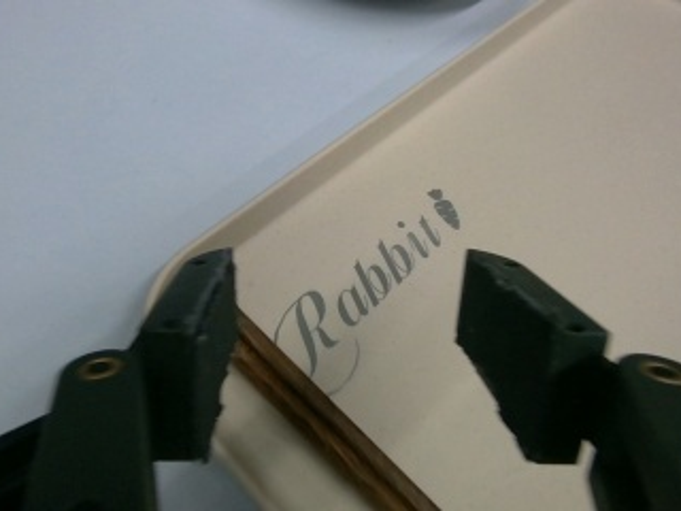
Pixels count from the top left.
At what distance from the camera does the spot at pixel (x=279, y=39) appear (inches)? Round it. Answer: Approximately 9 inches.
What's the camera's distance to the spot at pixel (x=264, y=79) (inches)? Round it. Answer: Approximately 9 inches.
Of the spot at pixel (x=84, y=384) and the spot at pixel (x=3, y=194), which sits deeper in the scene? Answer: The spot at pixel (x=3, y=194).
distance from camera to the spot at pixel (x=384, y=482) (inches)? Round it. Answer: Approximately 6 inches.
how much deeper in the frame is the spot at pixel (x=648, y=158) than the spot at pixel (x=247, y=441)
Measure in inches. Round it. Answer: Approximately 4 inches.
